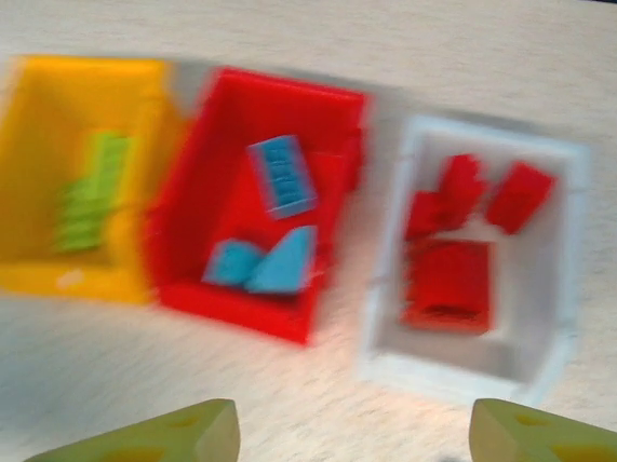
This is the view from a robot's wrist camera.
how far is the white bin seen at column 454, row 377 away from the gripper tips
The gap is 7.5 in.
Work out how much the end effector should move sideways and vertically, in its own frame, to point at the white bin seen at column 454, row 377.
Shift 2.6 in right and 4.4 in down.
